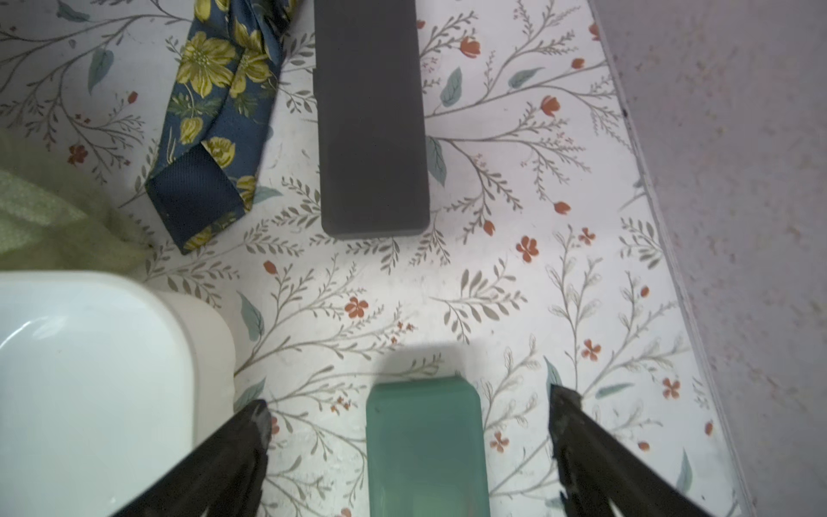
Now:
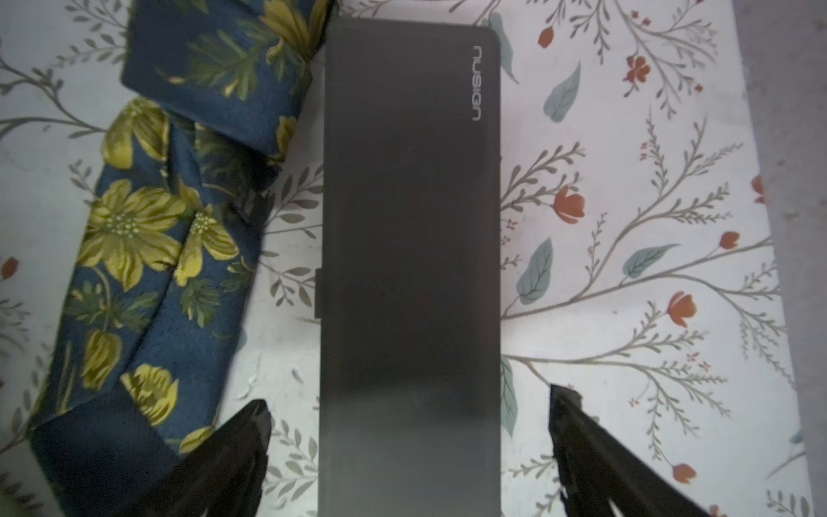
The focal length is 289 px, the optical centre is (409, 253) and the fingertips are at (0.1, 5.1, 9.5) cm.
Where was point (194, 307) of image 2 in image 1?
[242, 106]
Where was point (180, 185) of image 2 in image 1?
[236, 26]
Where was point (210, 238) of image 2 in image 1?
[250, 70]
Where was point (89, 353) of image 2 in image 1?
[184, 129]
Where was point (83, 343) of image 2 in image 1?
[180, 126]
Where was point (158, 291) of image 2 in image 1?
[221, 98]
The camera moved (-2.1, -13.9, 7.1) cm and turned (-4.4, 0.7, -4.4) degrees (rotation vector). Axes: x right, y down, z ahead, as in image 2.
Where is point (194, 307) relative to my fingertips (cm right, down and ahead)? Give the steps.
In image 1: (242, 106)
Lens distortion: small, but non-square pixels can throw off triangulation
Estimated depth ≈ 11.9 cm
Right of the camera = (x - centre x) * depth / focal length = (194 - 409) * 11.9 / 289 = -8.9 cm
Down from the camera = (y - centre y) * depth / focal length = (307 - 253) * 11.9 / 289 = 2.2 cm
From the fingertips = (right, down, depth) - fingertips = (-8.9, 2.2, 11.9) - (0.1, 5.1, 9.5) = (-9.0, -2.9, 2.4) cm
Would closing now pinch that exact spot? no
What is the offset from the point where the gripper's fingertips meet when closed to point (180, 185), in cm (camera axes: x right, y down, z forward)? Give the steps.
In image 1: (236, 26)
Lens distortion: small, but non-square pixels can throw off triangulation
Estimated depth ≈ 10.4 cm
Right of the camera ≈ -8.3 cm
Down from the camera ≈ -2.3 cm
From the fingertips = (right, down, depth) - fingertips = (-8.3, -2.3, 10.4) - (0.1, 5.1, 9.5) = (-8.4, -7.4, 0.9) cm
Would closing now pinch that exact spot? no
